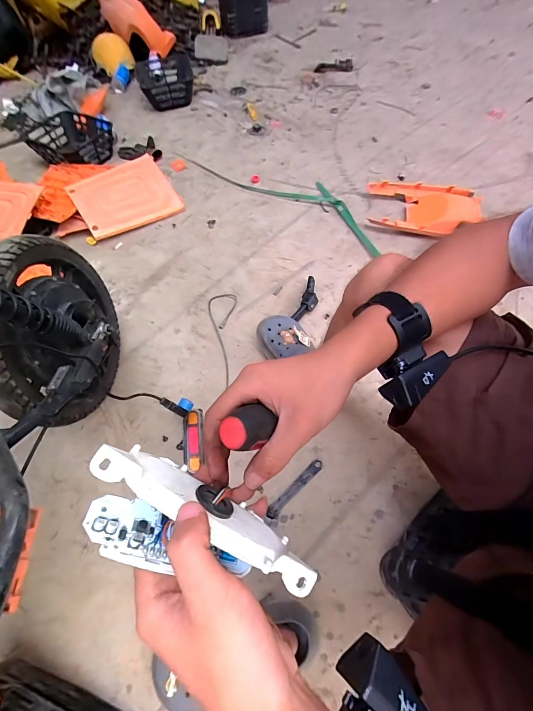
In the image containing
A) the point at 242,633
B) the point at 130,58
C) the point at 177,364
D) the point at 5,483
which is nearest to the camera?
the point at 242,633

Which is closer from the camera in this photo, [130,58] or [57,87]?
[57,87]

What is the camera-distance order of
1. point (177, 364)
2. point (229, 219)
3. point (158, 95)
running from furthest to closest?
point (158, 95) → point (229, 219) → point (177, 364)

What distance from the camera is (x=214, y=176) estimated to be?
4.183 ft

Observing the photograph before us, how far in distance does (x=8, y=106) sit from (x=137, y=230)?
127.5 centimetres

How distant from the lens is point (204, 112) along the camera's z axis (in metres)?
1.570

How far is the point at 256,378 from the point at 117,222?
1.119m

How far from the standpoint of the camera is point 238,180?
128.7cm

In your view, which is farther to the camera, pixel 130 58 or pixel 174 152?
pixel 130 58

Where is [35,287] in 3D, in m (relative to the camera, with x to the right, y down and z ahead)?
(-0.435, -0.128, 0.601)

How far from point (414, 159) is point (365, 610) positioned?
5.039 ft

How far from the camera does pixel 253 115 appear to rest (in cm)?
154.5

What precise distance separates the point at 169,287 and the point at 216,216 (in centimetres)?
35.8

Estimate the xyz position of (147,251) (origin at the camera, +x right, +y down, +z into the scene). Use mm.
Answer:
(-404, -353, 1086)

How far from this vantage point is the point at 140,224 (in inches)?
44.87

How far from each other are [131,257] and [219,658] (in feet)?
3.681

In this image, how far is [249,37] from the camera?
2.078 m

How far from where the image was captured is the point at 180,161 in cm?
133.7

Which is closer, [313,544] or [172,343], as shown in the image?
[313,544]

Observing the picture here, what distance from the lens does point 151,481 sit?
7.69 inches

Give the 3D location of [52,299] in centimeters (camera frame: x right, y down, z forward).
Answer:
(-41.7, -11.0, 62.0)

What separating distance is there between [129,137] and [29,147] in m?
0.409

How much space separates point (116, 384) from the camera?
32.54 inches
